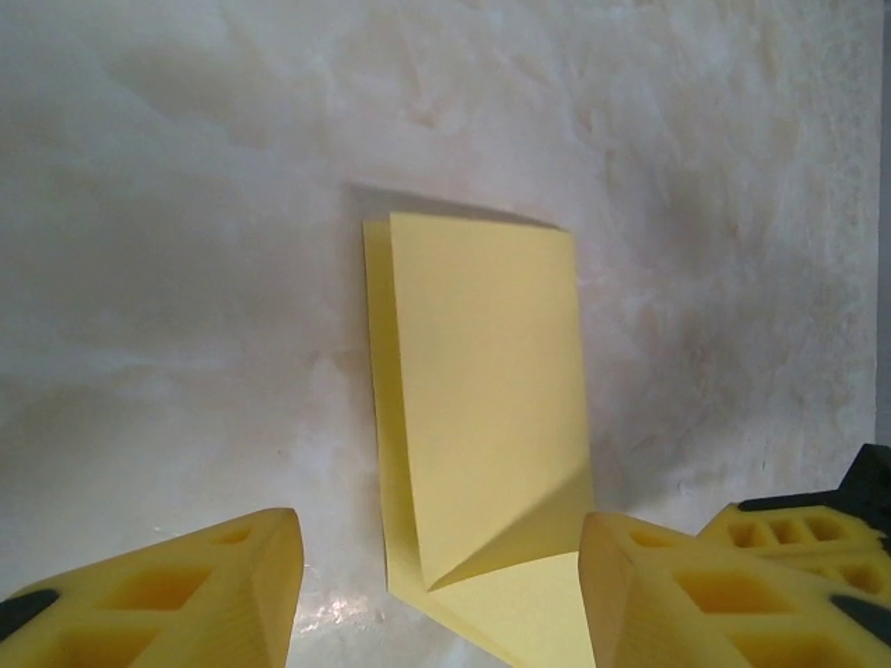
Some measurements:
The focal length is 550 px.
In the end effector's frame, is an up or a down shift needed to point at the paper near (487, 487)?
down
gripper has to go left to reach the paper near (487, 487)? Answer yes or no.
no
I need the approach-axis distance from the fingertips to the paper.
around 59 millimeters
